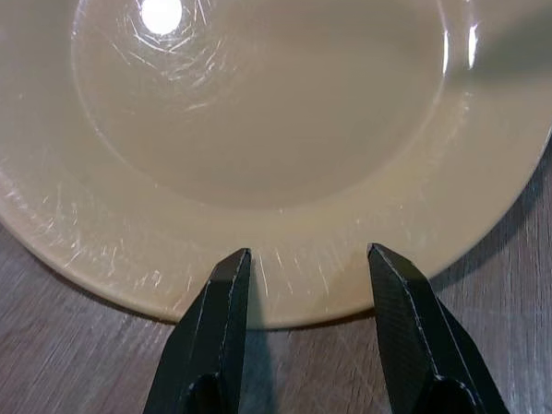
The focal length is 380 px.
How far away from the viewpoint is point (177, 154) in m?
0.118

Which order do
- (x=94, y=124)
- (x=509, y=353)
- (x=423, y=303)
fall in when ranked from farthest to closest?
(x=94, y=124) > (x=509, y=353) > (x=423, y=303)

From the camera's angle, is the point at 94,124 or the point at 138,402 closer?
the point at 138,402

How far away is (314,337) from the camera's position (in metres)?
0.101

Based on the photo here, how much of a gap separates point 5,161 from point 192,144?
0.054 metres

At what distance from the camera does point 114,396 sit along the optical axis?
0.300 feet

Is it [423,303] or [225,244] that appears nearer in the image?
[423,303]

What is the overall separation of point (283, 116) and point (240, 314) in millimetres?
65

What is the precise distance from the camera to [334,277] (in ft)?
0.343

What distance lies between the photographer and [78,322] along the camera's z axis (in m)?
0.102

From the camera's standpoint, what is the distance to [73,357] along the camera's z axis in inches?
3.83

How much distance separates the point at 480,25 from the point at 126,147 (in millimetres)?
125

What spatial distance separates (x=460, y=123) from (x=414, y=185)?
0.091 feet

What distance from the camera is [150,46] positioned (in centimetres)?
12.4

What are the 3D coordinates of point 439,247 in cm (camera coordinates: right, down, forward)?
(4.7, 1.2, 10.6)

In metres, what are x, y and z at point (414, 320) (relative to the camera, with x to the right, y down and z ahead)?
(0.028, 0.023, 0.076)

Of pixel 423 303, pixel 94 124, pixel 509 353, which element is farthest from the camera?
pixel 94 124

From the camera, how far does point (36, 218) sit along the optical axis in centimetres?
10.5

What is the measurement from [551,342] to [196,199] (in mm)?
109

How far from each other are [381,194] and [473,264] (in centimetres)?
3.5

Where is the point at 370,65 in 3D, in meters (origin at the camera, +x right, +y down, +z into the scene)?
(0.032, -0.048, 0.127)

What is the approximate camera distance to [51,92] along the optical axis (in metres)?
0.120

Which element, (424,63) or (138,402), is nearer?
(138,402)
